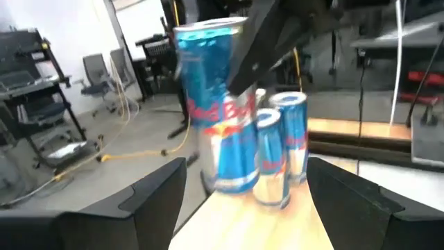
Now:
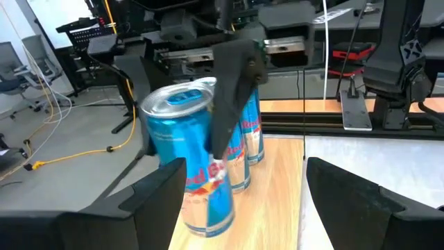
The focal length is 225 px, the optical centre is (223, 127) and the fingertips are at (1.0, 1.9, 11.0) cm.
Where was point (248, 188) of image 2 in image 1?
[286, 209]
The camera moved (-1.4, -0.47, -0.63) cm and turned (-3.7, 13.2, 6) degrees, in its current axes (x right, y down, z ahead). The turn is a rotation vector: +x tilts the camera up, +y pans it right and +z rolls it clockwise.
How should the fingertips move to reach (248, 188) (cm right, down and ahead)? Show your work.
In image 1: (286, 209)
Lens distortion: small
Without the rotation = (286, 209) rotated by (3.7, -13.2, -6) degrees = (239, 186)
Parallax in x = 239 - 248 = -9 px, too small to triangulate
Depth by eye ≈ 33.2 cm
Right of the camera = (x - centre x) · depth / focal length = (248 - 223) · 33.2 / 225 = 3.7 cm
Down from the camera = (y - centre y) · depth / focal length = (188 - 127) · 33.2 / 225 = 9.0 cm
From the fingertips = (right, down, depth) - fingertips = (3.7, 9.0, 33.2) - (1.0, 1.9, 11.0) = (2.7, 7.1, 22.2) cm
Between the fingers? no
